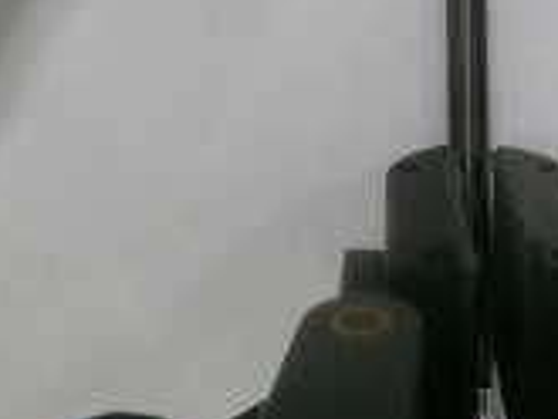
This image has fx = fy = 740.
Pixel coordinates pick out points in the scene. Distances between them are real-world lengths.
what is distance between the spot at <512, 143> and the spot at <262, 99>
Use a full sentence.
The vector from the spot at <512, 143> to the spot at <262, 99> has a length of 0.038 metres.
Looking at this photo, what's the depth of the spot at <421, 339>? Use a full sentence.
The range from the camera to the spot at <421, 339> is 0.075 metres.
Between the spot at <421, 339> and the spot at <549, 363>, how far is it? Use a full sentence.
The spot at <549, 363> and the spot at <421, 339> sit about 0.017 metres from each other.
